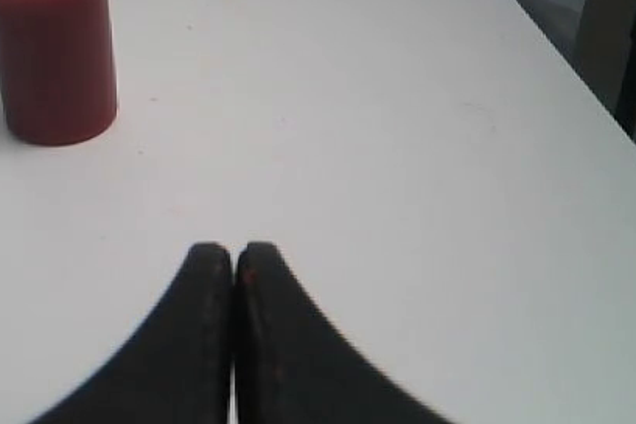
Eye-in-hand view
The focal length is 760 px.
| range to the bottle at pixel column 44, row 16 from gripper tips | 352 mm |
